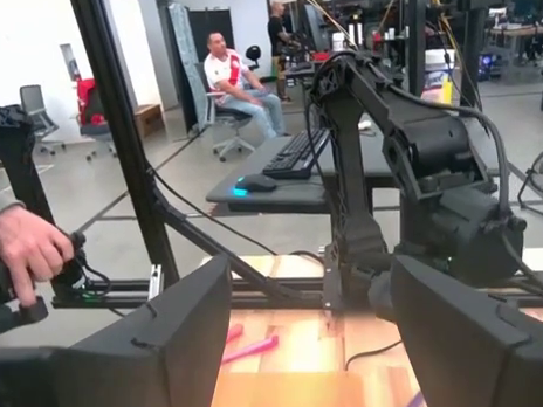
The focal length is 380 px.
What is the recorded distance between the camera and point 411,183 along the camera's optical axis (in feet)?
1.164

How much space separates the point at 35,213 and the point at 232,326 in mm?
427

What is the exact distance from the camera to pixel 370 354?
600 millimetres

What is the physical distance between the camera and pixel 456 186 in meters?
0.354

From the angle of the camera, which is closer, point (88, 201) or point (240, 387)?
point (240, 387)

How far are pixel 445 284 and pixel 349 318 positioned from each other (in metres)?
0.633

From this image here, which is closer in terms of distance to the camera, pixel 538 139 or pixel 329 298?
pixel 329 298

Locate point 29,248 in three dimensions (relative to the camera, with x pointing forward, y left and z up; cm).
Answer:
(43.2, 27.5, -5.1)

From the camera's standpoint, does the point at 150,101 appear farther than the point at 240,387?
Yes

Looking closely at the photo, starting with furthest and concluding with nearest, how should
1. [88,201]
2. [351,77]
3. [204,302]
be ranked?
[88,201] > [351,77] > [204,302]

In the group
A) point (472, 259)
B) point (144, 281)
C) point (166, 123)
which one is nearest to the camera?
point (472, 259)

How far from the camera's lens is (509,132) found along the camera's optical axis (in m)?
4.071

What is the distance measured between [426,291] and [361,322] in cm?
62.8

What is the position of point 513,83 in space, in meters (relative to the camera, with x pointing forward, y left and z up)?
(5.622, -3.648, 1.810)

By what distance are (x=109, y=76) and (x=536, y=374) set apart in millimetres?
634

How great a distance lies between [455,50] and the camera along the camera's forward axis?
1160mm

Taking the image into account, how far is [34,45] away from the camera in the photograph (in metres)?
4.741

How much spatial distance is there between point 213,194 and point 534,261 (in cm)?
81.2

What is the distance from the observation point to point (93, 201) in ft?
12.086

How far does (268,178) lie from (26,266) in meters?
0.769

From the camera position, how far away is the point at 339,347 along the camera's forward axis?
0.623m

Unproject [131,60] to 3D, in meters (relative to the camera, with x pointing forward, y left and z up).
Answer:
(5.444, 1.995, 2.047)

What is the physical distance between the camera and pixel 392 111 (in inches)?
15.53
